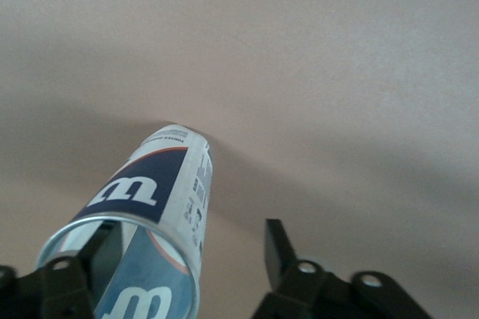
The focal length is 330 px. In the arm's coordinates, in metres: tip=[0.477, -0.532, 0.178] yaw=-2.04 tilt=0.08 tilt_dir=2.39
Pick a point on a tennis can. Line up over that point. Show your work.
Tennis can: pixel (165, 188)
Spot straight below the gripper: (193, 243)
Gap right in the image ~ -0.017 m
Gap up in the image ~ 0.023 m
Image right, in the arm's axes = (cos(yaw), sin(yaw)) = (cos(-2.04), sin(-2.04)) = (-0.452, -0.892)
Image up, in the arm's axes = (-sin(yaw), cos(yaw)) = (0.892, -0.452)
Move = gap right * image right + gap up * image up = -0.017 * (-0.452, -0.892) + 0.023 * (0.892, -0.452) = (0.028, 0.005) m
Goal = tip + move = (0.477, -0.532) + (0.028, 0.005) = (0.505, -0.527) m
Length of the move = sqrt(0.028**2 + 0.005**2) = 0.028 m
Lined up before moving (within 0.02 m)? 0.028 >= 0.02, so no
